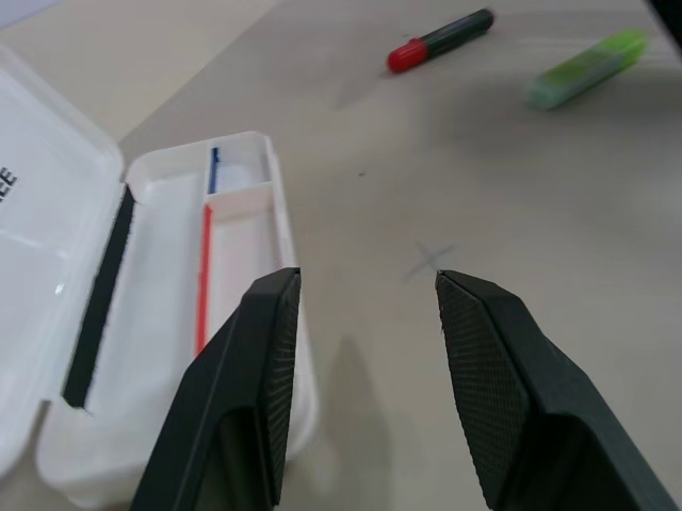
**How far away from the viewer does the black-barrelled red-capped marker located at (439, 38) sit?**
Estimated at 35.2 centimeters.

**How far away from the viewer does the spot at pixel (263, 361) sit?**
Estimated at 6.6 centimeters.

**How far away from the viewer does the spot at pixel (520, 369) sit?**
Estimated at 6.3 centimeters.

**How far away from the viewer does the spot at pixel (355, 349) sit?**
Estimated at 16.3 centimeters.

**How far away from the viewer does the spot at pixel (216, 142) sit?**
Estimated at 26.5 centimeters.

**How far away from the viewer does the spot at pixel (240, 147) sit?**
Estimated at 26.8 centimeters.

